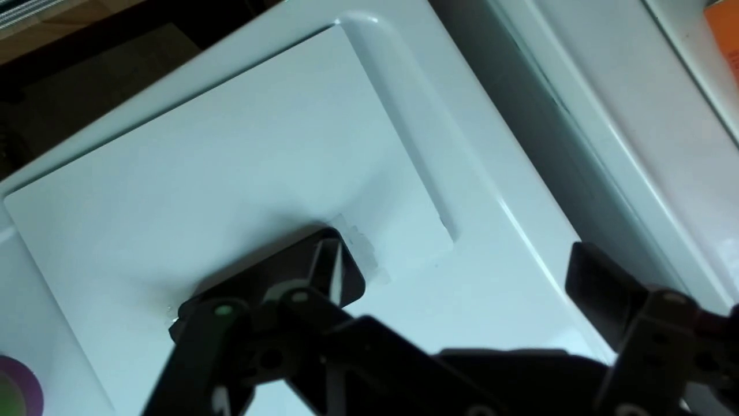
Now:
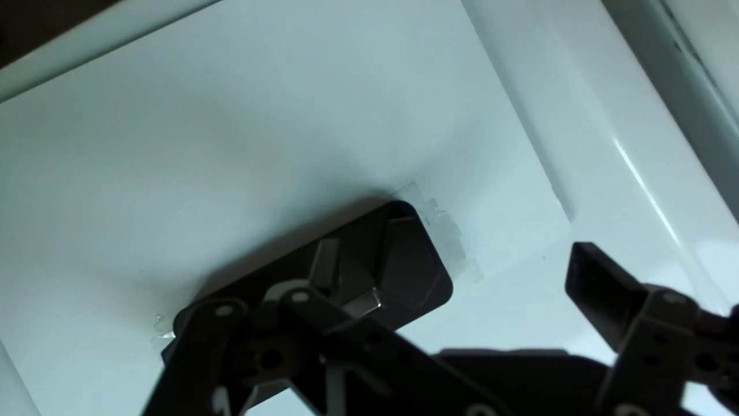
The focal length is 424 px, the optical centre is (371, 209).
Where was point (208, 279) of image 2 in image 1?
[200, 282]
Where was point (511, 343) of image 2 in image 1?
[412, 327]
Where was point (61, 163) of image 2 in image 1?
[102, 204]
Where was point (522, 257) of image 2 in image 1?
[418, 267]
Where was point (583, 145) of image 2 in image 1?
[464, 186]
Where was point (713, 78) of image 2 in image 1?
[579, 128]
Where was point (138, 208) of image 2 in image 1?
[153, 234]
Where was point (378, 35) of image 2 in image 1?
[314, 111]
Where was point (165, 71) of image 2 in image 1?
[169, 140]
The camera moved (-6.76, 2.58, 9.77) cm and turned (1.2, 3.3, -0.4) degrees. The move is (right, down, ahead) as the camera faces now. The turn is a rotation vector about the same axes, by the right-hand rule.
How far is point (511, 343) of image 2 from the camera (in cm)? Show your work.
Same point in image 1: (412, 327)
Lens distortion: small
With the camera's turn undone = (412, 327) rotated by (-1.2, -3.3, 0.4) degrees = (387, 336)
Parallax in x = 387 − 511 = -124 px
Pixels from centre = 387 − 371 = 16 px
Depth = (focal length × move right − pixels from centre × move ahead) ÷ parallax = (424 × (-6.76) − 16 × 9.77) ÷ (-124) = (-2866.24 − 156.32) ÷ (-124) = -3022.56 ÷ (-124) = 24.4 cm
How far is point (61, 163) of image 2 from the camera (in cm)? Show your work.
Same point in image 1: (102, 204)
Lens distortion: small
With the camera's turn undone = (102, 204) rotated by (-1.2, -3.3, 0.4) degrees = (66, 211)
Parallax in y = 211 − 163 = 48 px
Pixels from centre = 211 − 209 = 2 px
Depth = (focal length × move down − pixels from centre × move ahead) ÷ parallax = (424 × 2.58 − 2 × 9.77) ÷ 48 = (1093.92 − 19.54) ÷ 48 = 1074.38 ÷ 48 = 22.4 cm
